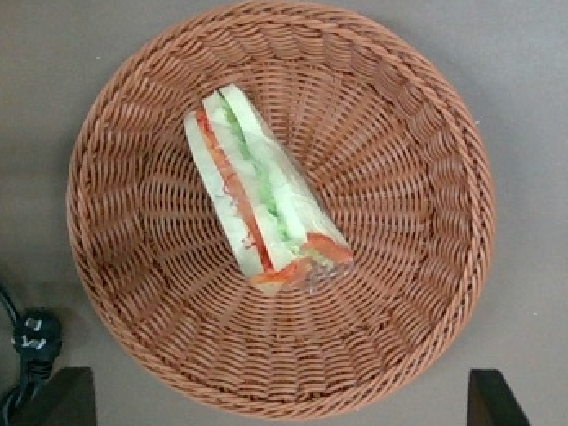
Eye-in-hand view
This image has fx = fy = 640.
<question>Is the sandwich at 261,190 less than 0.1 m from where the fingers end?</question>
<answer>no</answer>
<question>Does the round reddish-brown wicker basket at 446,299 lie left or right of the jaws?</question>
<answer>right</answer>
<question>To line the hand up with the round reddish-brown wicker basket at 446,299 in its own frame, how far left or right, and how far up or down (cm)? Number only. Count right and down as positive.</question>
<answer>[9.1, 7.9]</answer>
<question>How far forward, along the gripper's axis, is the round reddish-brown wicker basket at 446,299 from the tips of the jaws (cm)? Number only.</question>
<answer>26.6</answer>
